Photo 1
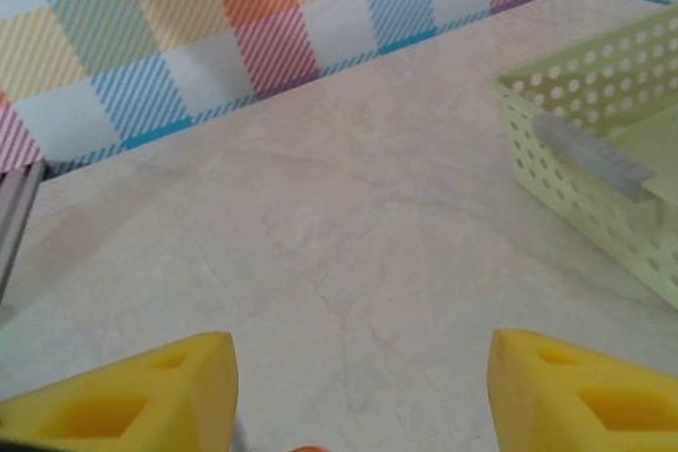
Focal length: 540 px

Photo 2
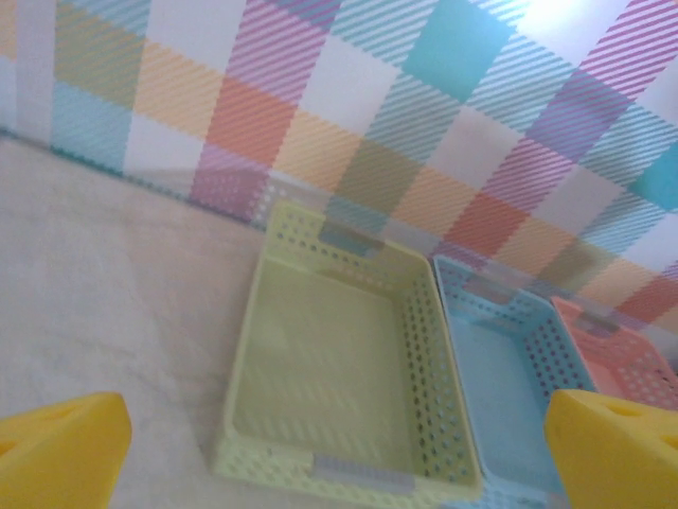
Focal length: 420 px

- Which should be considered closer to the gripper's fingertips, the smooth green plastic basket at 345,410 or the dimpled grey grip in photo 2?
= dimpled grey grip
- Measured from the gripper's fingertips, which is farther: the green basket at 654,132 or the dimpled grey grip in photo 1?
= green basket
